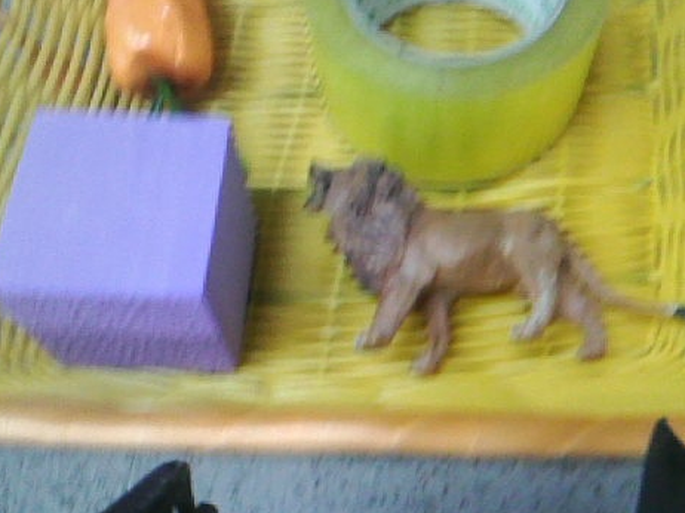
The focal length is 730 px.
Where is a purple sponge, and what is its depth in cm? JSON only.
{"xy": [123, 252], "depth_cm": 20.8}
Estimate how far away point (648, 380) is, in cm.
22.9
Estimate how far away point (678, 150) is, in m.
0.277
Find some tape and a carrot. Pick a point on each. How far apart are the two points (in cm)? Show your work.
Tape: pixel (460, 119), depth ≈ 25.2 cm
Carrot: pixel (160, 40), depth ≈ 27.5 cm
Gap in the image plane ≈ 11.6 cm
Depth gap = 27.5 − 25.2 = 2.3 cm
Straight-line distance = √(gap in the image plane² + depth gap²) = √(11.6² + 2.3²) = 11.8 cm
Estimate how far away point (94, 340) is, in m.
0.225
